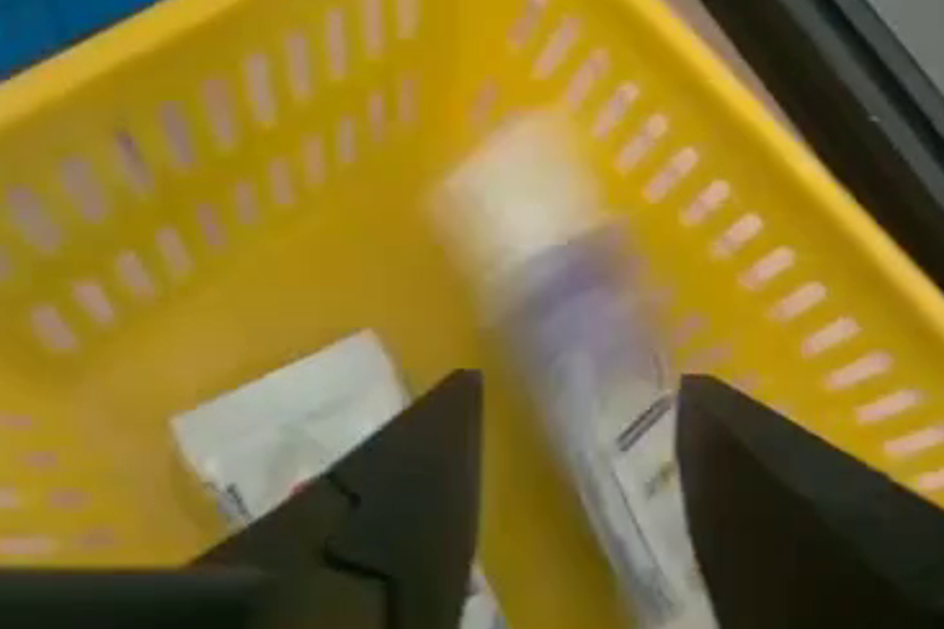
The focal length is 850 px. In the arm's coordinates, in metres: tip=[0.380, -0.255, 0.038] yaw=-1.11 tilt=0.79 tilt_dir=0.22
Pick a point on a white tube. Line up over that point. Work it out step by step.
White tube: pixel (566, 349)
Going straight down, the gripper lands at: (520, 459)
Offset right in the picture ≈ 0.005 m
Offset up in the picture ≈ 0.017 m
Picture right, in the arm's axes = (cos(yaw), sin(yaw)) = (cos(-1.11), sin(-1.11)) = (0.445, -0.896)
Picture up, in the arm's axes = (-sin(yaw), cos(yaw)) = (0.896, 0.445)
Move = offset right × picture right + offset up × picture up = 0.005 × (0.445, -0.896) + 0.017 × (0.896, 0.445) = (0.017, 0.003) m
Target = tip + move = (0.380, -0.255) + (0.017, 0.003) = (0.397, -0.252) m
Length of the move = √(0.017² + 0.003²) = 0.017 m
Lined up before moving (within 0.02 m)? 0.017 < 0.02, so yes
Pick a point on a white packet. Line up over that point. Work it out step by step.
White packet: pixel (282, 424)
Going straight down, the gripper lands at: (520, 459)
Offset right in the picture ≈ -0.041 m
Offset up in the picture ≈ 0.001 m
Picture right, in the arm's axes = (cos(yaw), sin(yaw)) = (cos(-1.11), sin(-1.11)) = (0.445, -0.896)
Picture up, in the arm's axes = (-sin(yaw), cos(yaw)) = (0.896, 0.445)
Move = offset right × picture right + offset up × picture up = -0.041 × (0.445, -0.896) + 0.001 × (0.896, 0.445) = (-0.017, 0.037) m
Target = tip + move = (0.380, -0.255) + (-0.017, 0.037) = (0.363, -0.218) m
Length of the move = √((-0.017)² + 0.037²) = 0.041 m
Lined up before moving (within 0.02 m)? 0.041 ≥ 0.02, so no
